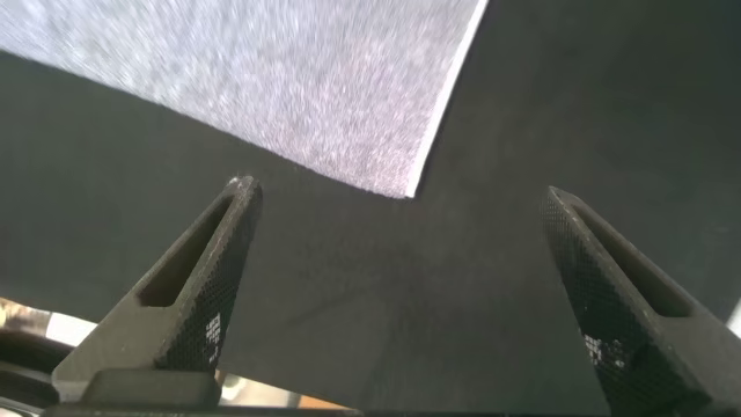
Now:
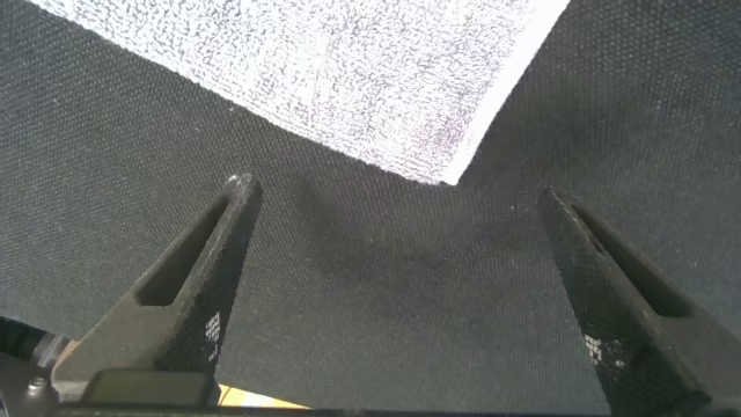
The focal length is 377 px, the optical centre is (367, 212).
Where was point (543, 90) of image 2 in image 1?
[450, 146]
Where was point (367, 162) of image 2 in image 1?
[366, 191]
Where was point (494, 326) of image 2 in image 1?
[462, 303]
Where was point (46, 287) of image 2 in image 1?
hidden
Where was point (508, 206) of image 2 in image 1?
[448, 212]
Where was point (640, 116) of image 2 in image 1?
[502, 154]
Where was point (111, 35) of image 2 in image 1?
[244, 136]
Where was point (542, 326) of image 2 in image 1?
[493, 300]
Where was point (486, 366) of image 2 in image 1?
[465, 343]
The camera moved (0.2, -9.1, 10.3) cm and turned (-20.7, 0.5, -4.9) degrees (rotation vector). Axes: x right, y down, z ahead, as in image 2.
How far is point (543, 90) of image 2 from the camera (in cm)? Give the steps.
Same point in image 1: (450, 146)
Lens distortion: small
Corrected for the turn = (450, 146) rotated by (20.7, -0.5, 4.9) degrees = (470, -2)
Disparity in y = -2 − 90 = -92 px
Pixels from centre = -2 − 212 = -214 px
Depth = (focal length × move down − pixels from centre × move ahead) ÷ disparity = (377 × (-9.1) − (-214) × 10.3) ÷ (-92) = (-3430.7 − (-2204.2)) ÷ (-92) = -1226.5 ÷ (-92) = 13.3 cm
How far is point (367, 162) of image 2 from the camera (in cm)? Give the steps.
Same point in image 1: (366, 191)
Lens distortion: small
Corrected for the turn = (366, 191) rotated by (20.7, -0.5, 4.9) degrees = (371, 45)
Disparity in y = 45 − 162 = -117 px
Pixels from centre = 45 − 212 = -167 px
Depth = (focal length × move down − pixels from centre × move ahead) ÷ disparity = (377 × (-9.1) − (-167) × 10.3) ÷ (-117) = (-3430.7 − (-1720.1)) ÷ (-117) = -1710.6 ÷ (-117) = 14.6 cm
